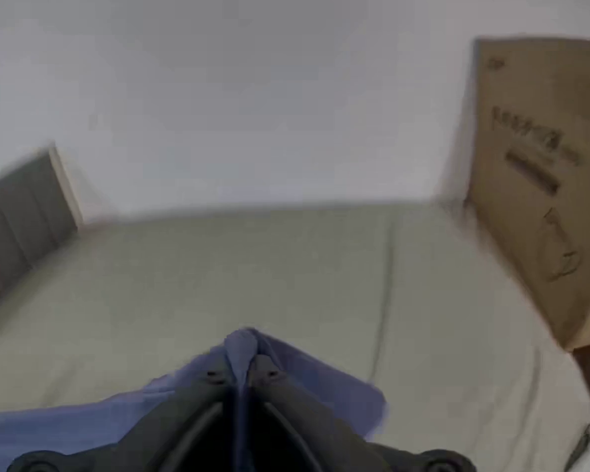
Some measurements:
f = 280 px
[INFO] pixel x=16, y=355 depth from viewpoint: 40.9 centimetres.
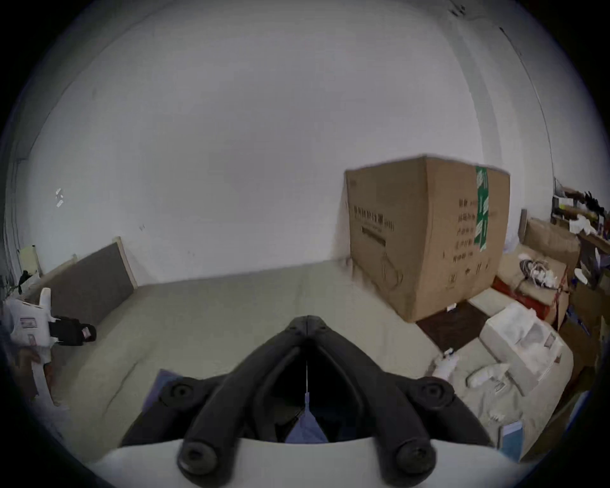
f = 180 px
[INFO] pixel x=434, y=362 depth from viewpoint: 31.5 centimetres.
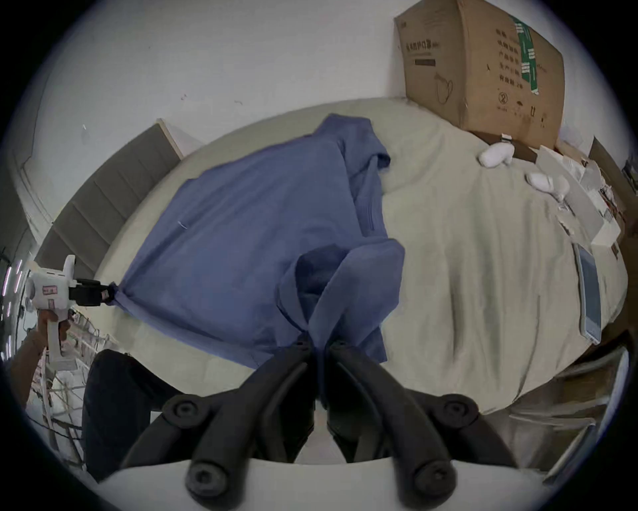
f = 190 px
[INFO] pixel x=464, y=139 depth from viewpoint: 32.3 centimetres.
